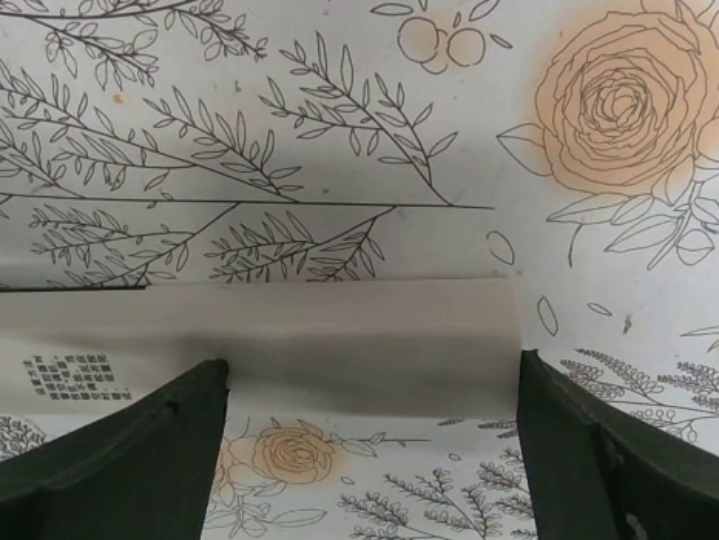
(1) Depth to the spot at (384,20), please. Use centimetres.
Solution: Somewhere near 13.2 centimetres.
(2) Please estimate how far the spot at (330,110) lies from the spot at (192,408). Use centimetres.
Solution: Looks like 7.4 centimetres.
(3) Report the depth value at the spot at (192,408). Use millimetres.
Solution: Maybe 122 millimetres.
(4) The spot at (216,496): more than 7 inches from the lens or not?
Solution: yep
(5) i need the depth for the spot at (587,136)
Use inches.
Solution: 5.5 inches.
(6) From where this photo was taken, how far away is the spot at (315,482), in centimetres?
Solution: It's 20.3 centimetres away.
